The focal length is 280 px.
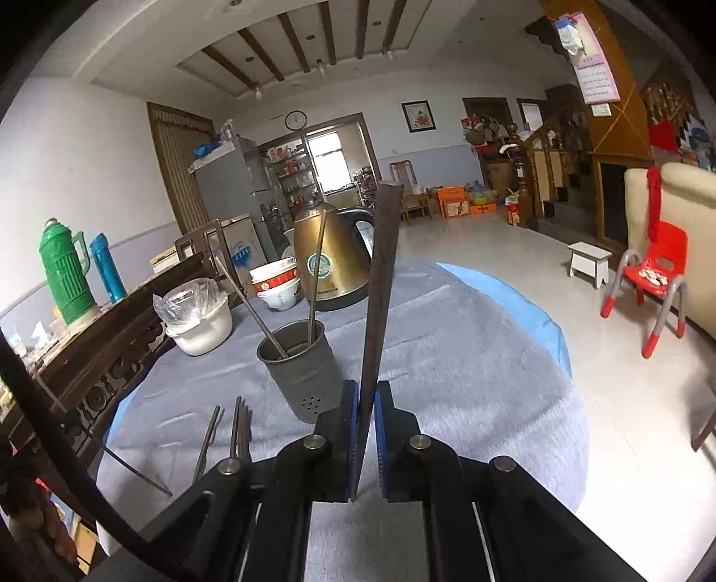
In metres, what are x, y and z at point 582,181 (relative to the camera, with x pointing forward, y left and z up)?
(2.063, -2.457, 1.490)

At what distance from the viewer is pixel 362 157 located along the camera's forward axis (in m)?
4.20

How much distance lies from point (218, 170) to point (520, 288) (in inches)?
120.78

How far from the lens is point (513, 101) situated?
3.39 meters

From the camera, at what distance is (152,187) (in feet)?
5.69

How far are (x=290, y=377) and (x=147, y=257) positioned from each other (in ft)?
7.20

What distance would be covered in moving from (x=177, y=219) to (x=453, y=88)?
4659 millimetres

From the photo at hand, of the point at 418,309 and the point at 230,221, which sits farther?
the point at 230,221

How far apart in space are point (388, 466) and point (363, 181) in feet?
16.31

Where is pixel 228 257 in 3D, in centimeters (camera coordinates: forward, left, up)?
(153.8, 83.7, 36.0)

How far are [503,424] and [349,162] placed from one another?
4.90 m

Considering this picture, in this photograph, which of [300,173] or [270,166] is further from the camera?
[300,173]

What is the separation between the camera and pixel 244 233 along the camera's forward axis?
7.375ft

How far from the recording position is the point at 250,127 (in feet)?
11.75

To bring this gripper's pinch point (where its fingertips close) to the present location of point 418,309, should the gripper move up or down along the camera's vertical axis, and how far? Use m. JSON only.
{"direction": "up", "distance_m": 0.047}

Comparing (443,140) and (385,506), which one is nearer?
(385,506)

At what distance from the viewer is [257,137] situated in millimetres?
3700

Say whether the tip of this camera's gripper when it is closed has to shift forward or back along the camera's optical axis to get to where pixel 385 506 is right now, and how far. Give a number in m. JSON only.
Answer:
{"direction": "forward", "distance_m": 0.064}

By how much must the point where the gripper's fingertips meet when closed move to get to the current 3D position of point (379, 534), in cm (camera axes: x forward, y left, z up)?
(4.1, -1.2, -14.0)

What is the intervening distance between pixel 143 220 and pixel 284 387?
2.33 m

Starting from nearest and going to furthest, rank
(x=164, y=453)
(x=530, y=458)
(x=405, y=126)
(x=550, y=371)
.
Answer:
(x=530, y=458) < (x=550, y=371) < (x=164, y=453) < (x=405, y=126)

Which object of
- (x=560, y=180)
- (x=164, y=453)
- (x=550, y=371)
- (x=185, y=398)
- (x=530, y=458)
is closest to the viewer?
(x=530, y=458)

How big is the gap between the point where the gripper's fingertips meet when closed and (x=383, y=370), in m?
0.23

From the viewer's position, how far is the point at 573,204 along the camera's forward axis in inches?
81.96

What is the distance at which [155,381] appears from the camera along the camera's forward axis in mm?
499

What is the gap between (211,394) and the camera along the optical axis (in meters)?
0.41

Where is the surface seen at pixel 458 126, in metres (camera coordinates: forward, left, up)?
(3.734, -1.648, 3.252)
